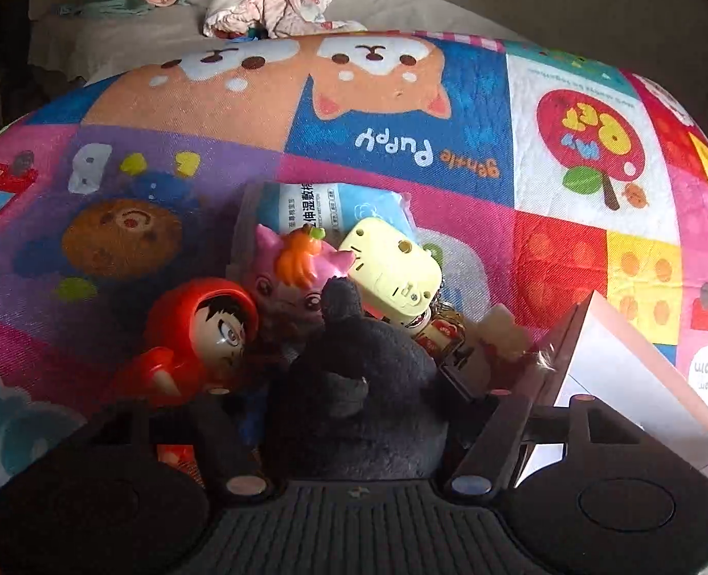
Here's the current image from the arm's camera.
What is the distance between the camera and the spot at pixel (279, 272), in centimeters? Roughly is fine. That's 16 centimeters.
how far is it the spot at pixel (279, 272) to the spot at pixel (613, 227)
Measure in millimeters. About 301 millimeters apart.
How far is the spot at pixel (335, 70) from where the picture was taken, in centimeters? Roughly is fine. 30 centimeters, roughly.
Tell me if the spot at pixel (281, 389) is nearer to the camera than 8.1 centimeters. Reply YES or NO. NO.
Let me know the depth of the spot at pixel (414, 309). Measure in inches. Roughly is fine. Looks like 8 inches.
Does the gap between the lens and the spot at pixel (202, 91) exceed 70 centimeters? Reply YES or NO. NO.
